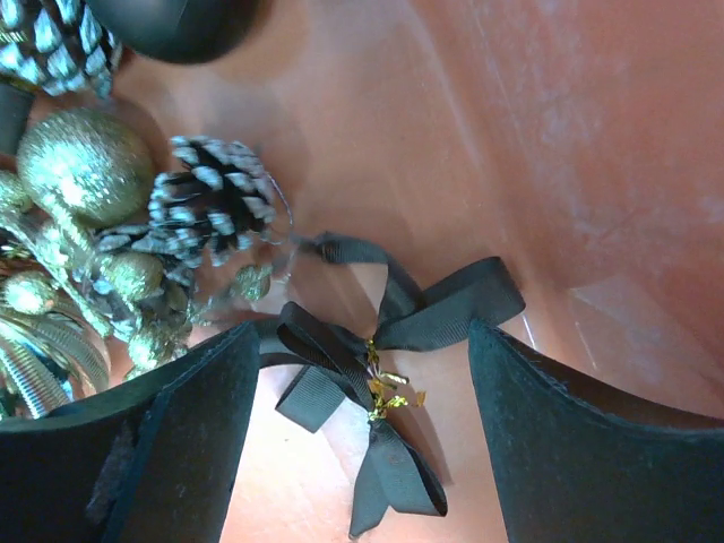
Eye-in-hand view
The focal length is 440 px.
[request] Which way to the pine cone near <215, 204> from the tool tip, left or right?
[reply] left
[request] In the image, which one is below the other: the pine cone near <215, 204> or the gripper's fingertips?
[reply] the gripper's fingertips
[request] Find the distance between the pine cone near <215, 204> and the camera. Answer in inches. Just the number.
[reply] 5.6
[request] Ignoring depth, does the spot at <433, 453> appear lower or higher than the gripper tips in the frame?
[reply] lower
